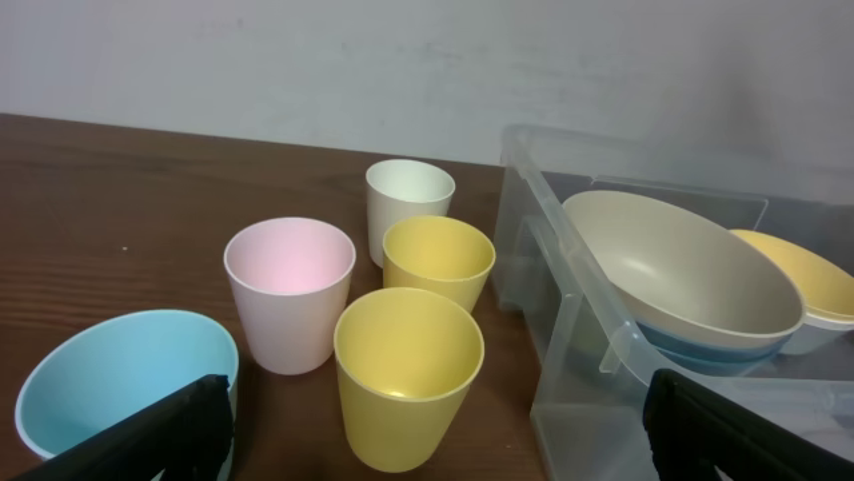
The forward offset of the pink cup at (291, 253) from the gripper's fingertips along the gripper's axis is 19 centimeters.
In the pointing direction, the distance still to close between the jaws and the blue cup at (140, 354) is 9 centimeters.
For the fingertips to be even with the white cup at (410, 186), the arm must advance 31 centimeters.
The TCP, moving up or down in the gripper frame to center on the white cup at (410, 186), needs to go 6 centimeters down.
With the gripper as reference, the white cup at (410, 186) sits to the left.
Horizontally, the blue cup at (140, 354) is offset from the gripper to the left.
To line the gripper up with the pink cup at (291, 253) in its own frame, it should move 9 centimeters to the left and 6 centimeters down.
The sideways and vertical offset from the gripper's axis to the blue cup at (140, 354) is 14 centimeters to the left and 7 centimeters down.
